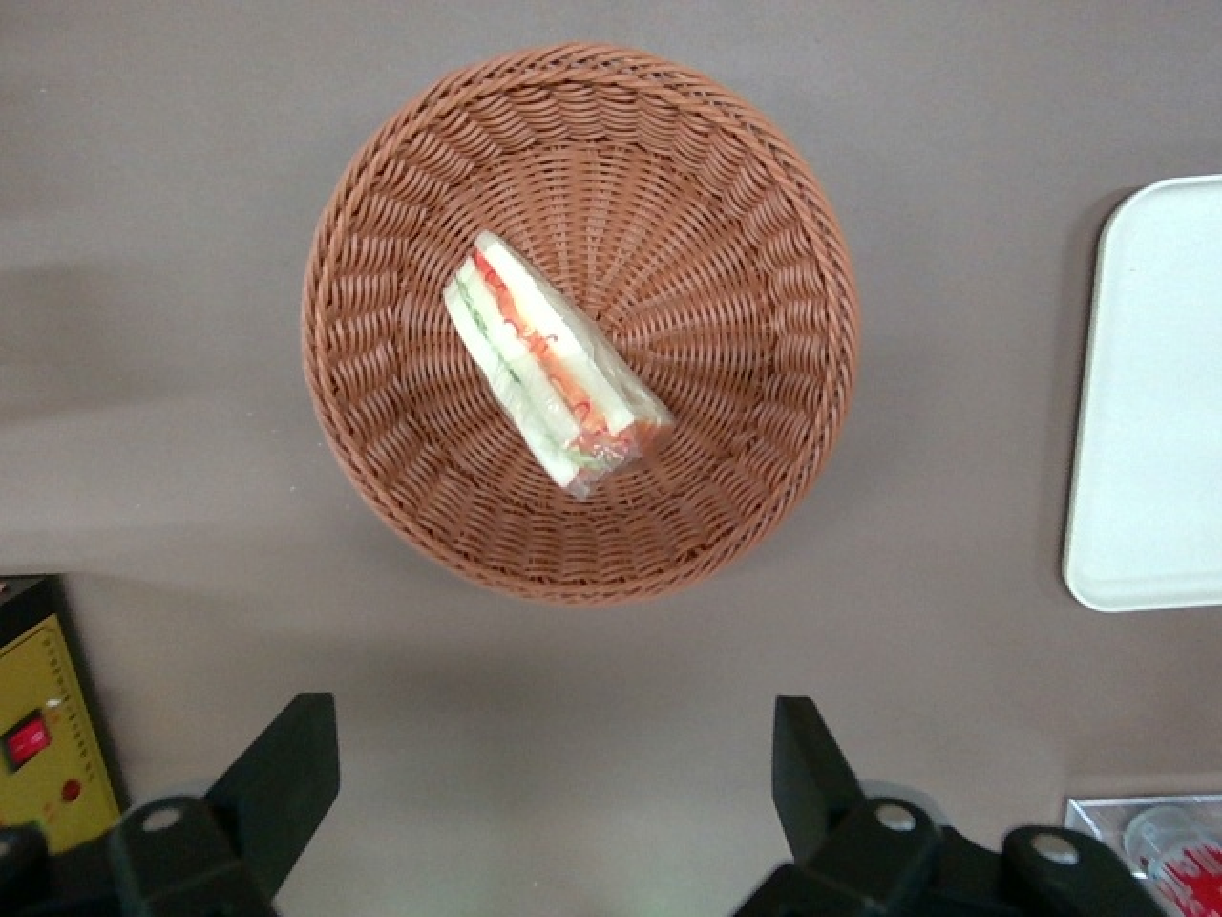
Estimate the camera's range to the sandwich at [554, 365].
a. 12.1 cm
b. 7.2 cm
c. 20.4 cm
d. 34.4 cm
d
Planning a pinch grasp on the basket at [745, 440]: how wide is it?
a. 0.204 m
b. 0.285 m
b
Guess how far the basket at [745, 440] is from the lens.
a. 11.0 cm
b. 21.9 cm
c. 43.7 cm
c
